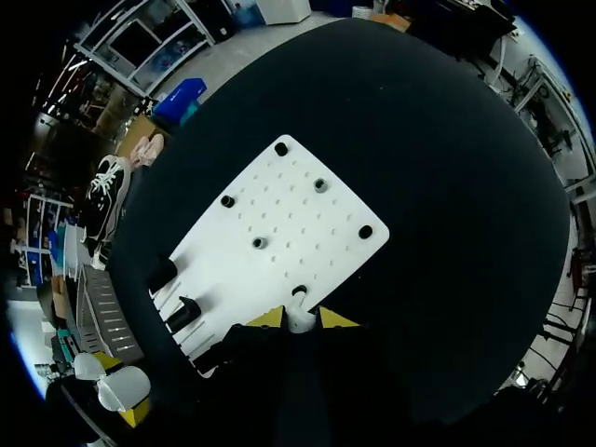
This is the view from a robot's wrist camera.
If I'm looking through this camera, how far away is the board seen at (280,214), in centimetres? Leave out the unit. 19.3
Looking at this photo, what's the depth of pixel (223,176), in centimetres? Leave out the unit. 22.2
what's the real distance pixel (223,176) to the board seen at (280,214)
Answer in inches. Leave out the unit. 3.8
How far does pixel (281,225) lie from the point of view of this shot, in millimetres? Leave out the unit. 191
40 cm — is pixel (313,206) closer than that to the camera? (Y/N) Y.
